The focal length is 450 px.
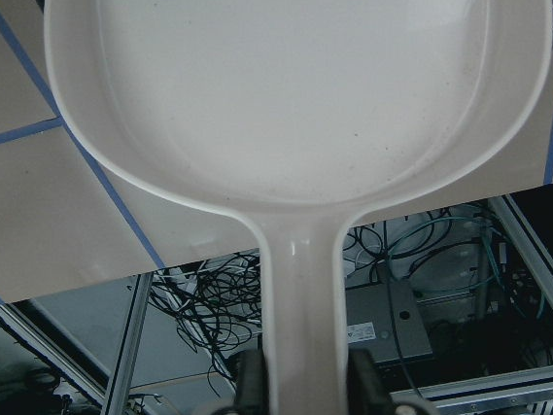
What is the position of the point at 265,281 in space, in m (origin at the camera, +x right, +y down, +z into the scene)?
(-0.004, 0.025, 0.156)

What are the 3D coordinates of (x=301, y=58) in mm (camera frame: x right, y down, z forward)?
(13, -76, 232)

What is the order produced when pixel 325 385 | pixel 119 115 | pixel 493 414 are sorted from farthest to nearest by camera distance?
1. pixel 119 115
2. pixel 325 385
3. pixel 493 414

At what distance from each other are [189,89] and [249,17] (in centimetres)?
4.8

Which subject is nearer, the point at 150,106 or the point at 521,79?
the point at 521,79

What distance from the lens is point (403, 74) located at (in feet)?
0.739

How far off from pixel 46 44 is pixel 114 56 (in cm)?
3.8

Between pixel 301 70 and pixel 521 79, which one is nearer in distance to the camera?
pixel 521 79

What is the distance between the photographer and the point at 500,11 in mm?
209

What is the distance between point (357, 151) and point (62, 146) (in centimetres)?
37.5

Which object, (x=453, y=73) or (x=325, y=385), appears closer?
(x=325, y=385)

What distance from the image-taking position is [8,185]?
50.5 centimetres

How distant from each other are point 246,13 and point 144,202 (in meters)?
0.359

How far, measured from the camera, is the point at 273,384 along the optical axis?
0.463 feet

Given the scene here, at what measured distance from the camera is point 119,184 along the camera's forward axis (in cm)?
52.6

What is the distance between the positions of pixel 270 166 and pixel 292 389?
11.6 cm

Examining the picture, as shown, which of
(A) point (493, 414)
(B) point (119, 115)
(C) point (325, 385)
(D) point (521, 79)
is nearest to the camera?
(A) point (493, 414)

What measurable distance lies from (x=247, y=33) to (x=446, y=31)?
0.320 feet

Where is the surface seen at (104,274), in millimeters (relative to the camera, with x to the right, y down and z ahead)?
(-234, 91, 612)

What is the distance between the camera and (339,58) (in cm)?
22.9

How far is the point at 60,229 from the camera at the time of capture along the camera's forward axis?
0.556m

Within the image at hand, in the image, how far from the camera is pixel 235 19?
0.758 ft

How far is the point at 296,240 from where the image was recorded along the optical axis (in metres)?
0.163
